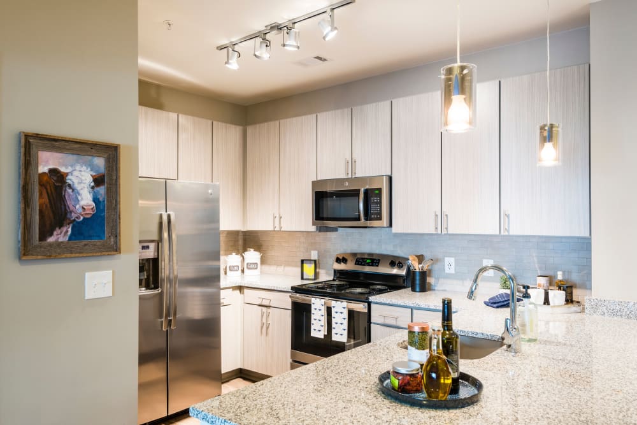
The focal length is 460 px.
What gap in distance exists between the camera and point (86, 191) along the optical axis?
6.80ft

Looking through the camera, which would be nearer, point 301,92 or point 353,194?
point 353,194

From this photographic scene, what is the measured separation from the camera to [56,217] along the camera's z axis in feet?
6.49

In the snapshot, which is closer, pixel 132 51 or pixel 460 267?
pixel 132 51

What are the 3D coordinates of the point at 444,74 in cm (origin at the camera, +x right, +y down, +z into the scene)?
(41, -45, 149)

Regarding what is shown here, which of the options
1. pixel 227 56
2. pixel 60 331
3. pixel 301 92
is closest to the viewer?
pixel 60 331

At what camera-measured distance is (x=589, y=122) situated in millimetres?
2736

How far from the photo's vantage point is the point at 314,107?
4367 millimetres

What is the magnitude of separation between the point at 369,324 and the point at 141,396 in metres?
1.67

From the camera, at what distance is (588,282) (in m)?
2.95

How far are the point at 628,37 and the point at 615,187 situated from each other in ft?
2.60

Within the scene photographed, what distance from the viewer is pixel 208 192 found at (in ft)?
12.0

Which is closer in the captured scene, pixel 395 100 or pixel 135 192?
pixel 135 192

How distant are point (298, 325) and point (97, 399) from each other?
5.81ft

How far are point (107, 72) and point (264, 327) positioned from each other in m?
2.50

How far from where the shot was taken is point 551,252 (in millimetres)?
3100

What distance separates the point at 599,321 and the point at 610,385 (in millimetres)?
1072

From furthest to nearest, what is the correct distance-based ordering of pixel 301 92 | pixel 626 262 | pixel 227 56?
pixel 301 92
pixel 227 56
pixel 626 262

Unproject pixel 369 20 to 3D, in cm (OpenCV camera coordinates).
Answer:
(32, -118, 282)

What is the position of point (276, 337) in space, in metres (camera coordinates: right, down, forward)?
(-0.36, 1.06, 3.90)

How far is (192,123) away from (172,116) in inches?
8.0

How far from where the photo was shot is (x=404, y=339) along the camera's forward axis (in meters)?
2.01

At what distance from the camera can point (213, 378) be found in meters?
3.65
